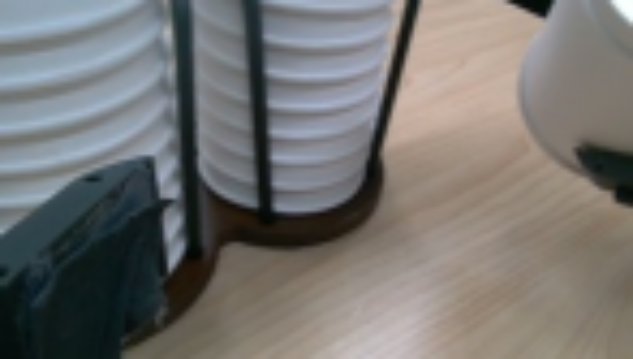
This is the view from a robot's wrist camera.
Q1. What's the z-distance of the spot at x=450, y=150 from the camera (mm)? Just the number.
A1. 323

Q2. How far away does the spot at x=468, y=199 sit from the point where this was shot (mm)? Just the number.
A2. 288

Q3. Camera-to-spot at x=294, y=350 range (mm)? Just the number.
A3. 210

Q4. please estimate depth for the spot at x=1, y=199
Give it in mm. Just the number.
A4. 160

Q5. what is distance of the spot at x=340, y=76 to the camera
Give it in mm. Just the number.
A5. 212

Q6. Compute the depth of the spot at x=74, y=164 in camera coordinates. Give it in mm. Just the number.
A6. 161

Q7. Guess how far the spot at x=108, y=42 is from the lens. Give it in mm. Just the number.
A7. 149

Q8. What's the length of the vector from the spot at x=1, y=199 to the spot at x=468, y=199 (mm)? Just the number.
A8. 216

